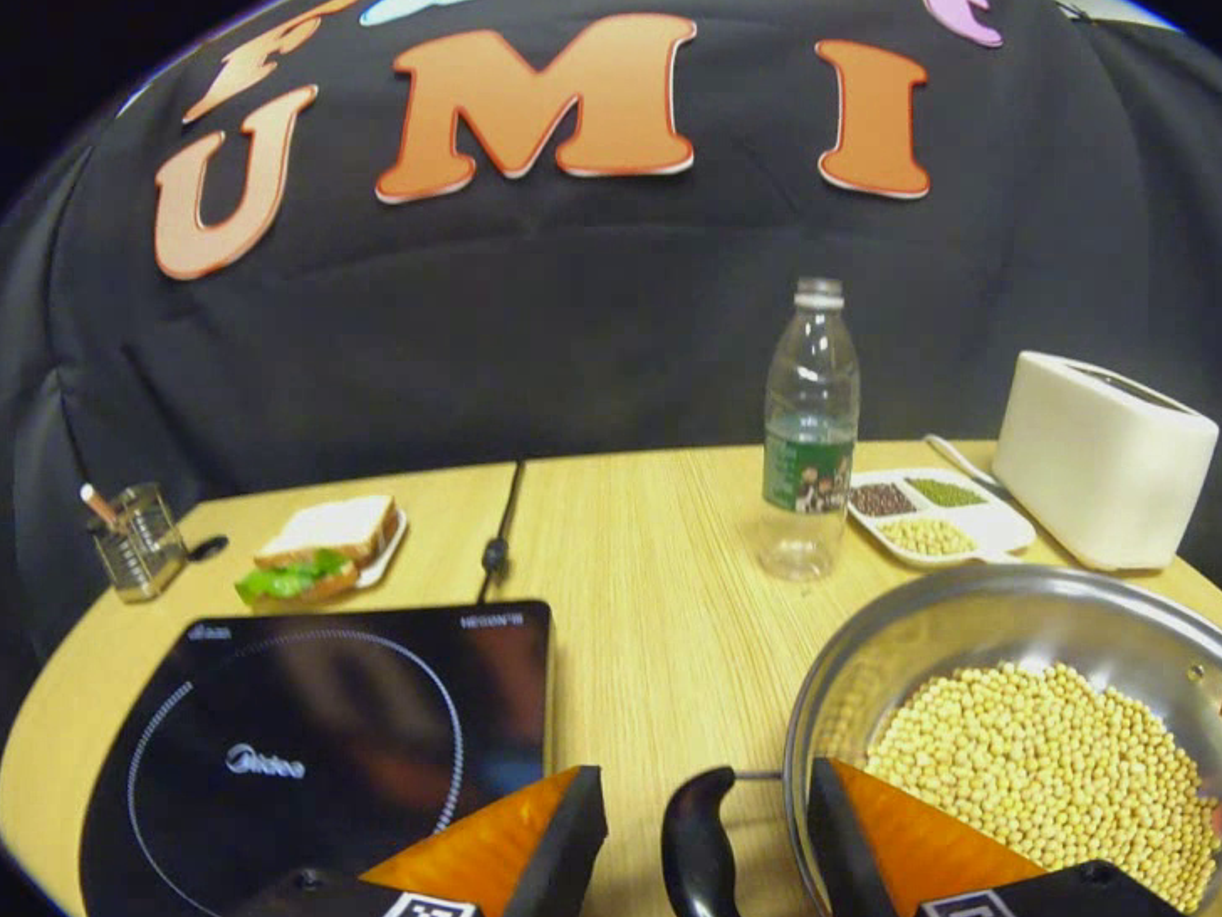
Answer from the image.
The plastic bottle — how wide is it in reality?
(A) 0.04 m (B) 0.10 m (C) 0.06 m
(C) 0.06 m
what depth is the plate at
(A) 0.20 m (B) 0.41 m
(B) 0.41 m
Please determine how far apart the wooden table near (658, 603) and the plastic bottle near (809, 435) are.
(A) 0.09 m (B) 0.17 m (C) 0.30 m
(B) 0.17 m
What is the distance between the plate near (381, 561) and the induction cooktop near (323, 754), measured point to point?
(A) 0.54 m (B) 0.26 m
(B) 0.26 m
